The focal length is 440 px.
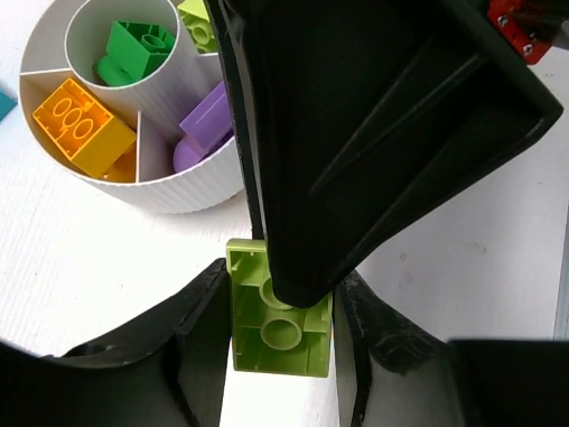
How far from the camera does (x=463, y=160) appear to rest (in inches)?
3.88

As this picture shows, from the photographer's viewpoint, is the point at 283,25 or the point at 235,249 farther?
the point at 235,249

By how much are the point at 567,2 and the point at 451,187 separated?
0.041 meters

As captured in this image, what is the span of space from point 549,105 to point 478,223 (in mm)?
236

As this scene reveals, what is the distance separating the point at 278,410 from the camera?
289mm

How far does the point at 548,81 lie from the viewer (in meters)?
0.323

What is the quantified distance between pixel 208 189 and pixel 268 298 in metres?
0.145

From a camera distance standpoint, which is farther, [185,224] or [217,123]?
[185,224]

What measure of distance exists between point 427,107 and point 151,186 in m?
0.182

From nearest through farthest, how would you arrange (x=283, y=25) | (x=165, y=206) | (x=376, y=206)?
(x=283, y=25) < (x=376, y=206) < (x=165, y=206)

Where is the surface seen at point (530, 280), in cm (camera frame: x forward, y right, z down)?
(29.1, 16.7, 4.6)

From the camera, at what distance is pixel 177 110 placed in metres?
0.256

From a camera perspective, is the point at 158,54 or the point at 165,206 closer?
the point at 158,54

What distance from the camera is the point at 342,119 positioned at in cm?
9.2

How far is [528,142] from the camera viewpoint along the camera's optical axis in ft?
0.297

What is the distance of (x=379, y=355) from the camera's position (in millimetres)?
69

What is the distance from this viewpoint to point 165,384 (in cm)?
7.3

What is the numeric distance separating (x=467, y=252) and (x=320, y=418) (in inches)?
5.89

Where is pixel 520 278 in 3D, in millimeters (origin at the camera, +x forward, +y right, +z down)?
(292, 161, 44)

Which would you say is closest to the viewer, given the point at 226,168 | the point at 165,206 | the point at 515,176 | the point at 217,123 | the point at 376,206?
the point at 376,206

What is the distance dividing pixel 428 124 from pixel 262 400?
24.6cm

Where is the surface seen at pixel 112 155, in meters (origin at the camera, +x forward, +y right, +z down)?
(0.238, -0.092, -0.031)

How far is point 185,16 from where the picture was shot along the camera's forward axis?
283mm
